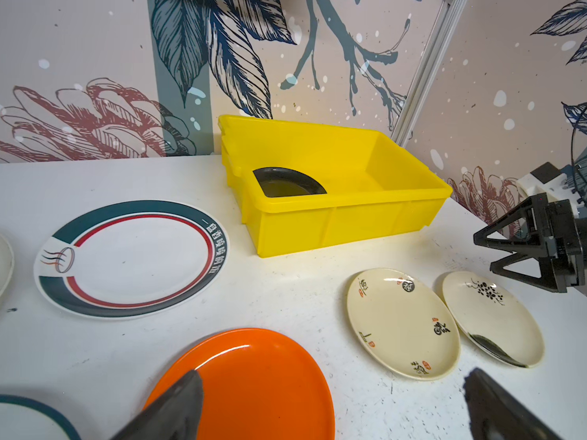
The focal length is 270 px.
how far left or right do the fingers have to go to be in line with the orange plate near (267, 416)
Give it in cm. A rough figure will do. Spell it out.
Left: six centimetres.
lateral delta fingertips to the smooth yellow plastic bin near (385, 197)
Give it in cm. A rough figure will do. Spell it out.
Right: eight centimetres.
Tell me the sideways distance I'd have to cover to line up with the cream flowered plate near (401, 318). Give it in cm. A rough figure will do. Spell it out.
Right: ten centimetres.
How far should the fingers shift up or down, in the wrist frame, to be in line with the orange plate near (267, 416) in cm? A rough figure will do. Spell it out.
Down: fifteen centimetres.
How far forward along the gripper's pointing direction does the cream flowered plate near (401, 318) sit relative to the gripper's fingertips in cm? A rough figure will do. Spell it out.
Twenty-one centimetres.
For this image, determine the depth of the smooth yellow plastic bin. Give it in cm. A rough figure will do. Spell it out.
Forty centimetres.
